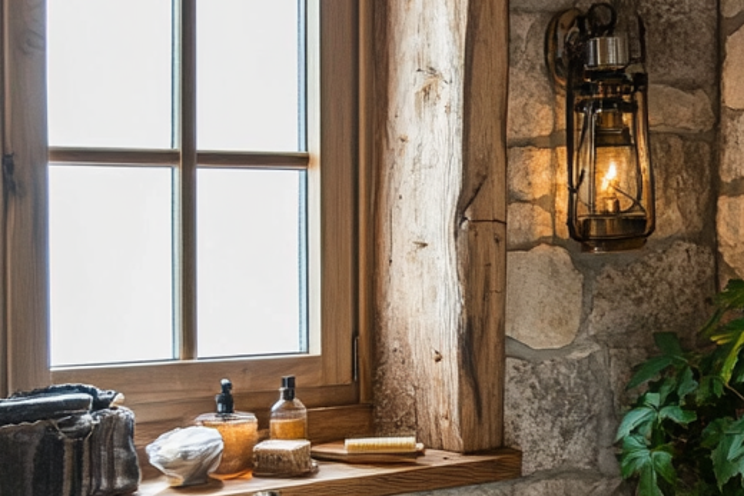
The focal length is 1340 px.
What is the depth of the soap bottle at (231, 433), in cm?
237.5
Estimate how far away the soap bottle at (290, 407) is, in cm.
244.5
